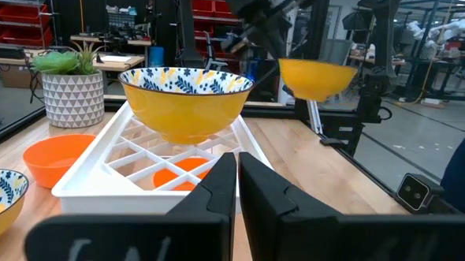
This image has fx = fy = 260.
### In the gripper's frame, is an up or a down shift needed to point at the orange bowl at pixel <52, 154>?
Shift down.

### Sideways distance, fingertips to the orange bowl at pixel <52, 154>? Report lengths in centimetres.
28.8 cm to the left, more or less.

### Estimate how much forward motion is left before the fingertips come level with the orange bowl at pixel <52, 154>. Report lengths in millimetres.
288 mm from the fingertips.

